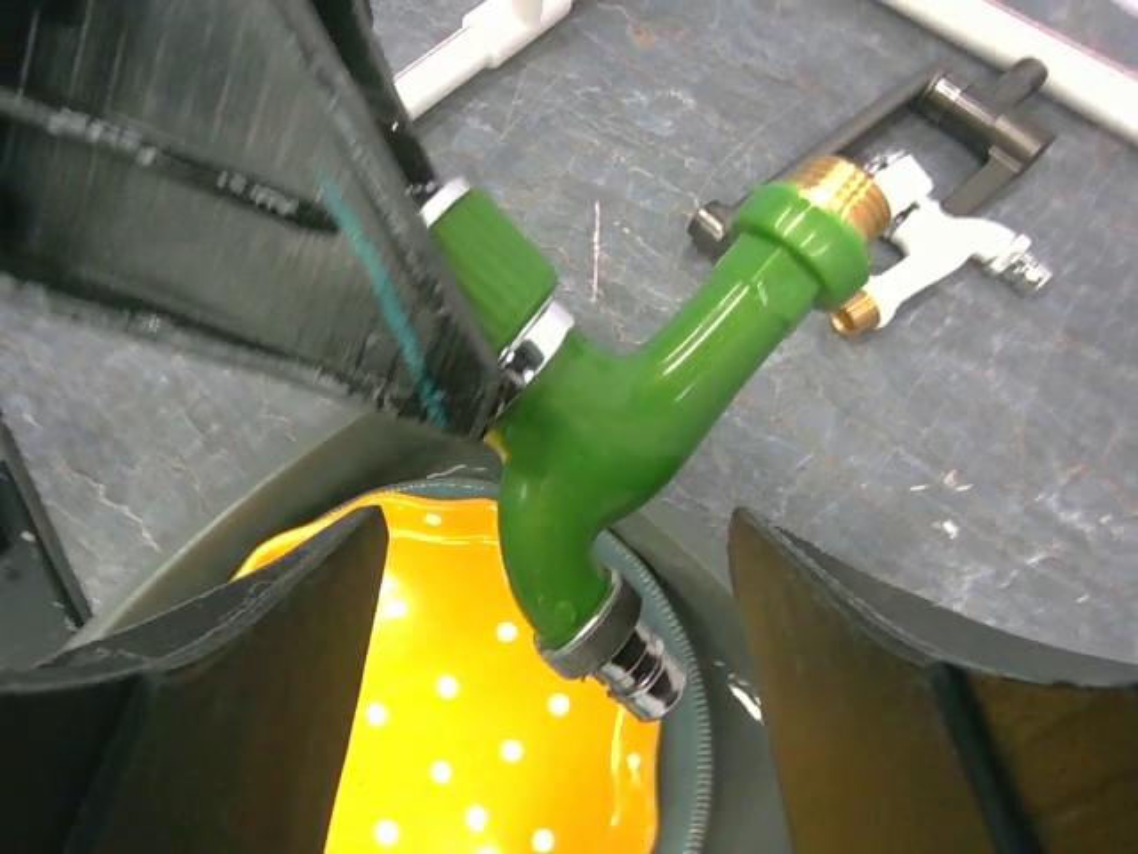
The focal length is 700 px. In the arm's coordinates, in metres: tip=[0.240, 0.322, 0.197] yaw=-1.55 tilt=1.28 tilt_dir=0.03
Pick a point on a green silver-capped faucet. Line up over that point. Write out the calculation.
Green silver-capped faucet: at (598, 427)
Going straight down, the gripper lands at: (556, 525)
Error right in the picture ≈ 0.009 m
Error up in the picture ≈ 0.008 m
Picture right, in the arm's axes = (cos(yaw), sin(yaw)) = (cos(-1.55), sin(-1.55)) = (0.021, -1.000)
Picture up, in the arm's axes = (-sin(yaw), cos(yaw)) = (1.000, 0.021)
Move = error right × picture right + error up × picture up = 0.009 × (0.021, -1.000) + 0.008 × (1.000, 0.021) = (0.008, -0.009) m
Target = tip + move = (0.240, 0.322) + (0.008, -0.009) = (0.248, 0.313) m
Length of the move = √(0.008² + (-0.009)²) = 0.012 m
Lined up to begin with (within 0.02 m)? 0.012 < 0.02, so yes
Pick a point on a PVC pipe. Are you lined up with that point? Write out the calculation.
PVC pipe: at (500, 27)
Going straight down, the gripper lands at: (556, 525)
Error right in the picture ≈ -0.039 m
Error up in the picture ≈ 0.352 m
Picture right, in the arm's axes = (cos(yaw), sin(yaw)) = (cos(-1.55), sin(-1.55)) = (0.021, -1.000)
Picture up, in the arm's axes = (-sin(yaw), cos(yaw)) = (1.000, 0.021)
Move = error right × picture right + error up × picture up = -0.039 × (0.021, -1.000) + 0.352 × (1.000, 0.021) = (0.351, 0.046) m
Target = tip + move = (0.240, 0.322) + (0.351, 0.046) = (0.591, 0.368) m
Length of the move = √(0.351² + 0.046²) = 0.354 m
Lined up (within 0.02 m)? 0.354 ≥ 0.02, so no
